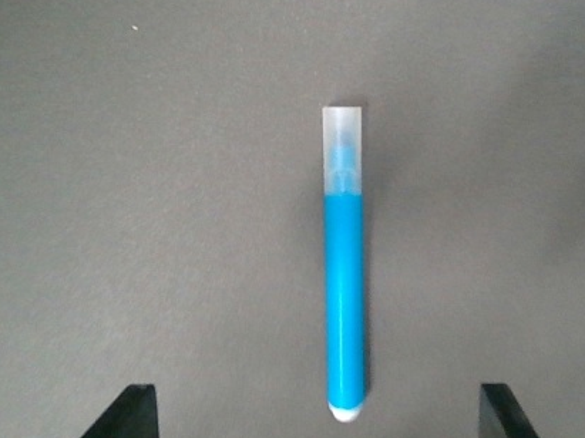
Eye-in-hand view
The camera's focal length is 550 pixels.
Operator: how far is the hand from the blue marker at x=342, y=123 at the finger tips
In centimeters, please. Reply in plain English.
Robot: Straight-line range from the fingertips to the blue marker at x=342, y=123: 10.8 centimeters.
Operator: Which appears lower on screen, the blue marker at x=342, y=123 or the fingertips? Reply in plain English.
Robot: In the photo, the fingertips appear lower than the blue marker at x=342, y=123.
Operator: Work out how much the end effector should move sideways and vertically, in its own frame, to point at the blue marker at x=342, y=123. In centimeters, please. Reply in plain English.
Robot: The in-plane displacement from the gripper axis to the blue marker at x=342, y=123 amounts to 1.1 centimeters to the right and 8.7 centimeters up.
